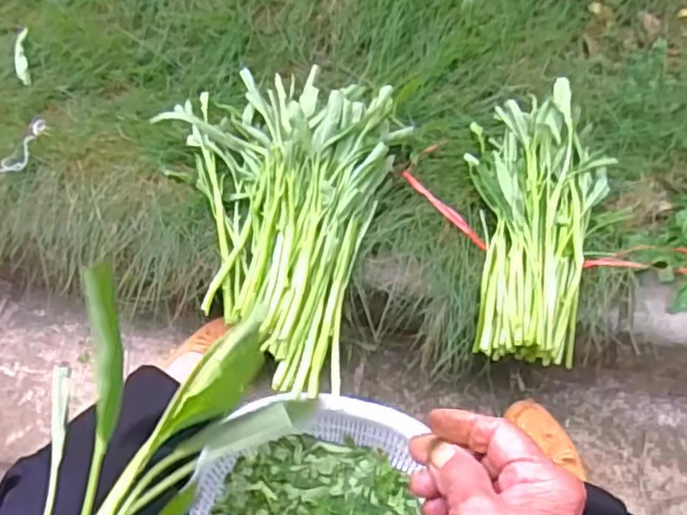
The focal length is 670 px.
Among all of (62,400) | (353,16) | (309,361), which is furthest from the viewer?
(353,16)

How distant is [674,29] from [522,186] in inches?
23.58

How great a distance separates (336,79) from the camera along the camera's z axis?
41.02 inches

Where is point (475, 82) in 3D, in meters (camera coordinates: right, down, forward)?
(0.194, -0.259, 1.004)

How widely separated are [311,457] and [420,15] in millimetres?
703

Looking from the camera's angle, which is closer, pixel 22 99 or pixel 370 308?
pixel 370 308

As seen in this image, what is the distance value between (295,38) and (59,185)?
0.461 meters

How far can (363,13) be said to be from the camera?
1.078 metres

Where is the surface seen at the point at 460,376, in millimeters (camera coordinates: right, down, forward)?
(143, 145, 831)

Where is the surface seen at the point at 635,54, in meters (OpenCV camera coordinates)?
(0.482, -0.336, 1.139)

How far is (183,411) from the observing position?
296mm

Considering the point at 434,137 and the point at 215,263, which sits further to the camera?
the point at 434,137

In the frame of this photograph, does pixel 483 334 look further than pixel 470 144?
No

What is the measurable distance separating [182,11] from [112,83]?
0.176 m

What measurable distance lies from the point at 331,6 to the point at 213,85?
250 mm

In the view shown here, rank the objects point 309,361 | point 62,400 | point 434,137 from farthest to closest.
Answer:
1. point 434,137
2. point 309,361
3. point 62,400

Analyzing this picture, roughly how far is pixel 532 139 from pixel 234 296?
0.405m

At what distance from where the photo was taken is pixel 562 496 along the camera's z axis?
1.090ft

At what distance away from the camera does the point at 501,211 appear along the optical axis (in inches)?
31.40

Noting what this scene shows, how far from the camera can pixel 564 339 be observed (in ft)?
2.561

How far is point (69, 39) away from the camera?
39.10 inches

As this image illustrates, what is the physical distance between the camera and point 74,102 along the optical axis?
3.153ft

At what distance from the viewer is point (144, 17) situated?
1.055m
